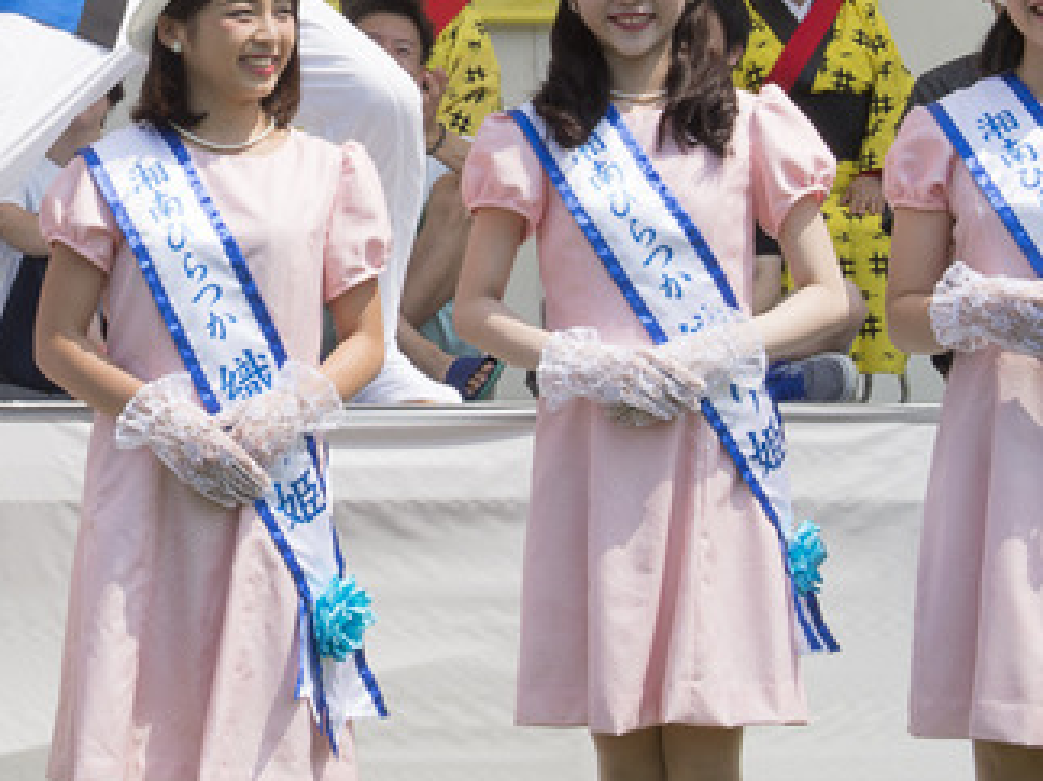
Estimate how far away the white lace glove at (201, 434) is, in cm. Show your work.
Opposite edges: (143, 384), (247, 504)
Physical span ≈ 17.3 cm
Apparent span = √((247 − 143)² + (504 − 384)²) = 159 px
Focal length ≈ 2800 px
Depth = focal length × physical span / apparent span = 2800 × 17.3 / 159 = 304.7 cm
